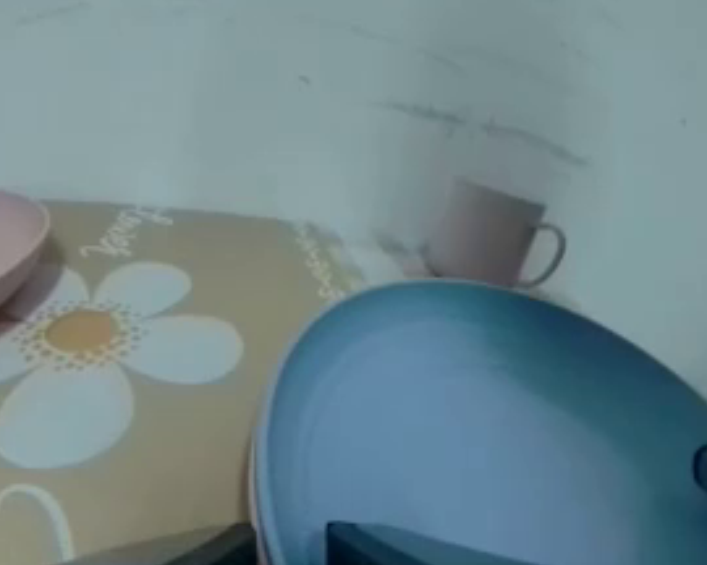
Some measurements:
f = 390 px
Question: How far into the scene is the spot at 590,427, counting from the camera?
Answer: 19.5 centimeters

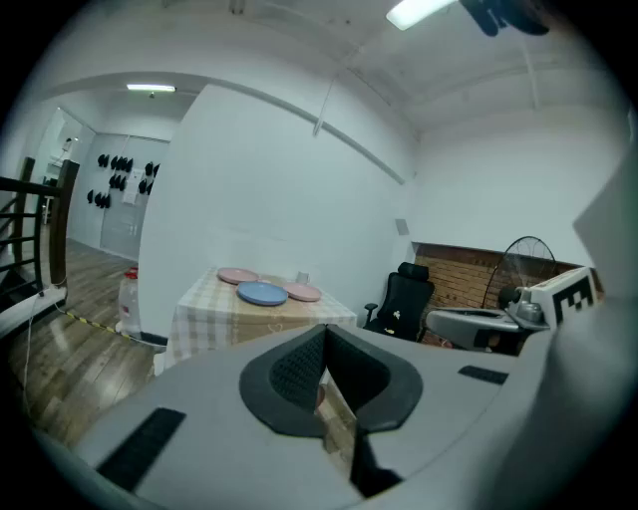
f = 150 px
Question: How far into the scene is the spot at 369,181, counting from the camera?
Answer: 144.3 centimeters

